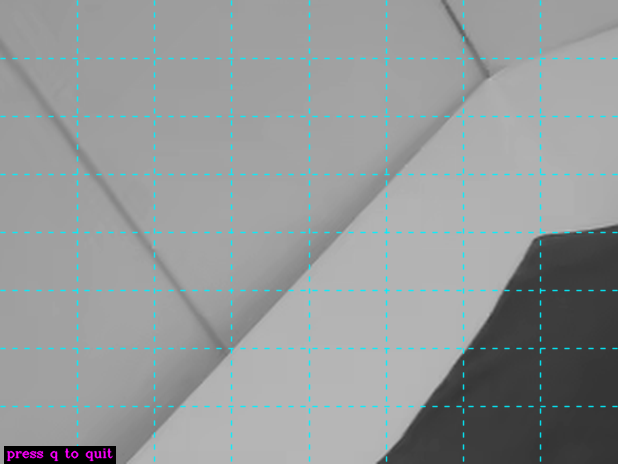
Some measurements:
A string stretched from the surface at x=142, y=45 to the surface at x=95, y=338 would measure 9.2 inches.
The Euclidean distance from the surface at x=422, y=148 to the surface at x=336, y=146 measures 3.5 inches.
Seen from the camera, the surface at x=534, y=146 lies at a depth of 38.8 inches.
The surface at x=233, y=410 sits 35.1 inches from the camera.
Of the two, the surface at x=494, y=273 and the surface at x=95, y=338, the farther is the surface at x=95, y=338.
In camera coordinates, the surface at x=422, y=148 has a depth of 45.5 inches.
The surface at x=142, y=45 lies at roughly 39.9 inches from the camera.
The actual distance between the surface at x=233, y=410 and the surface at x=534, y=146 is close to 12.3 inches.
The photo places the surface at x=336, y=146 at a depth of 43.9 inches.
